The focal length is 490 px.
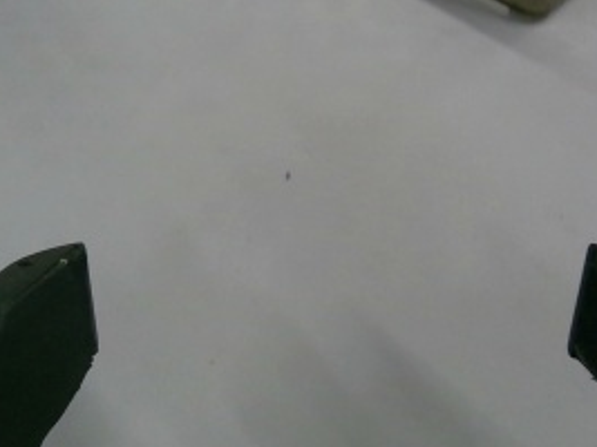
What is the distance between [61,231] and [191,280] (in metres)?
0.046

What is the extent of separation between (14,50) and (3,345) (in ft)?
0.582

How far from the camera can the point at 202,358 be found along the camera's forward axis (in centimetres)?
13.3

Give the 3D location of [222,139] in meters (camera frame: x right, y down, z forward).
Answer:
(-0.027, -0.030, 0.174)

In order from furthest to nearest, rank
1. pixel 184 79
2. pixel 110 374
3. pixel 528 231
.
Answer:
1. pixel 184 79
2. pixel 528 231
3. pixel 110 374

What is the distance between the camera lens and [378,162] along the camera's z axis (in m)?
0.172

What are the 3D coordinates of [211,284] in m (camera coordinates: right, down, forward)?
(-0.026, 0.018, 0.145)

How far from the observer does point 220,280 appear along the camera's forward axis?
0.146 m

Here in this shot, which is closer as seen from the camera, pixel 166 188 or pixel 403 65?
pixel 166 188

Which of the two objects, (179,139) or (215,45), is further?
(215,45)

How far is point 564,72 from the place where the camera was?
19.9 cm

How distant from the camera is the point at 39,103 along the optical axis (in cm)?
18.1

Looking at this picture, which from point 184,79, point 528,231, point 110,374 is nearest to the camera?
point 110,374

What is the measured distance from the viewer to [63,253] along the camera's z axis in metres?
0.078

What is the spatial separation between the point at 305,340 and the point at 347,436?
2.7cm

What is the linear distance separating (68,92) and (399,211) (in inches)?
5.18

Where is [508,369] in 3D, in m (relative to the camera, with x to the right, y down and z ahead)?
(0.059, 0.041, 0.136)

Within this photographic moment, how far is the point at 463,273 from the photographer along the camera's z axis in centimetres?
15.0

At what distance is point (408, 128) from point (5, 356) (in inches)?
5.96

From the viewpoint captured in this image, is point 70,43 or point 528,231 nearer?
point 528,231

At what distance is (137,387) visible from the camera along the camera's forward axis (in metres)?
0.129

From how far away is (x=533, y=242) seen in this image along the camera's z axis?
15.7 cm
